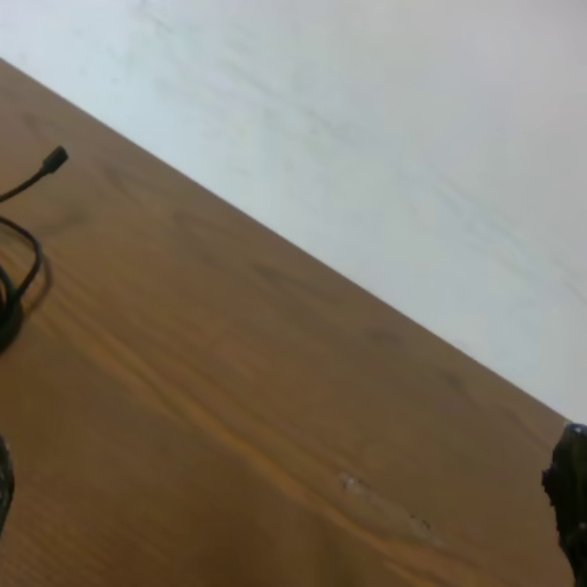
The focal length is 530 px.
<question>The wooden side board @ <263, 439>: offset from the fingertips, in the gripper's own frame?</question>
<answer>Left by 0.8 cm; down by 16.3 cm; forward by 20.6 cm</answer>
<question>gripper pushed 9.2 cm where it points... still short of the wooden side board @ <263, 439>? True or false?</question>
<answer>True</answer>
